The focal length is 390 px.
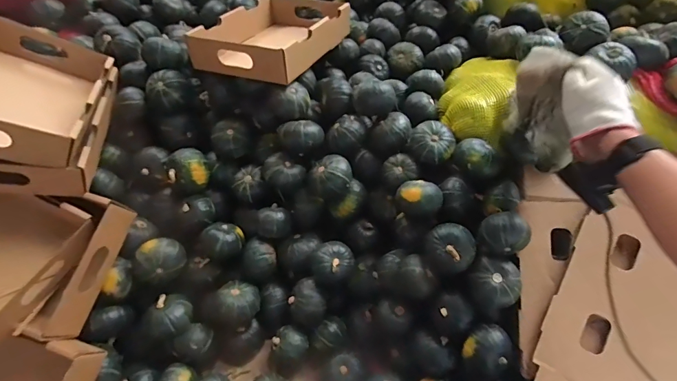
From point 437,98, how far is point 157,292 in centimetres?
67.7

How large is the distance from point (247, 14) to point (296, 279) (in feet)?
1.939

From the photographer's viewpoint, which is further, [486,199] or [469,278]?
[486,199]

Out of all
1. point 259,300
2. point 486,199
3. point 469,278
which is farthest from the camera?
point 259,300

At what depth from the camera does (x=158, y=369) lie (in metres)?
0.724

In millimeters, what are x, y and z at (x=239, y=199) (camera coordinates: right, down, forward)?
(-195, 17, 789)

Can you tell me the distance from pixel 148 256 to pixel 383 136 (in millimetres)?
469

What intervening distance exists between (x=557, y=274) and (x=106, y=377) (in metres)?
0.764

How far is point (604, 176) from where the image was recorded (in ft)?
1.442

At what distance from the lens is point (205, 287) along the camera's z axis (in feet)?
2.471

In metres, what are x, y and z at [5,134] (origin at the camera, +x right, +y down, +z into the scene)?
(-0.464, -0.078, 0.573)

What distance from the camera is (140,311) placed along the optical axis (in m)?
0.737

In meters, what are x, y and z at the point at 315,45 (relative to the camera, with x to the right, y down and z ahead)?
(-0.045, -0.292, 0.783)

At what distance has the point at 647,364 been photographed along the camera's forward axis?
0.568m

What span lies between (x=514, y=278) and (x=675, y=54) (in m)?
0.590

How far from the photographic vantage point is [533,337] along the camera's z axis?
0.588 metres

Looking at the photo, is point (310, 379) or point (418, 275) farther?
point (310, 379)

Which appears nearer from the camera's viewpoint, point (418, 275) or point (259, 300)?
point (418, 275)

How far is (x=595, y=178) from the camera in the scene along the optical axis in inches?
17.62

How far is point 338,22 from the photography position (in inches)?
33.52

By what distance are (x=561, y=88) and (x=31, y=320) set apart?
0.830 meters

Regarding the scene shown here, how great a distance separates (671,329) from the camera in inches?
21.30

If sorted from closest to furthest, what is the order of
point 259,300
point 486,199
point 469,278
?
1. point 469,278
2. point 486,199
3. point 259,300
